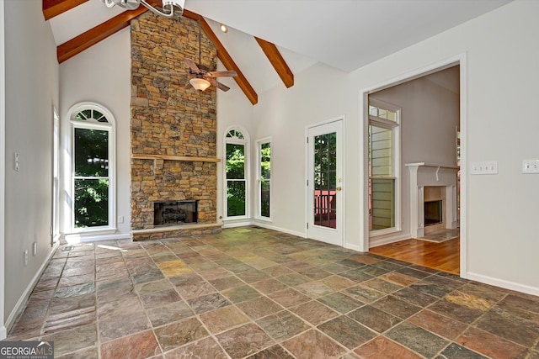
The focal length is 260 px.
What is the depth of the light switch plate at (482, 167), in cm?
272.7
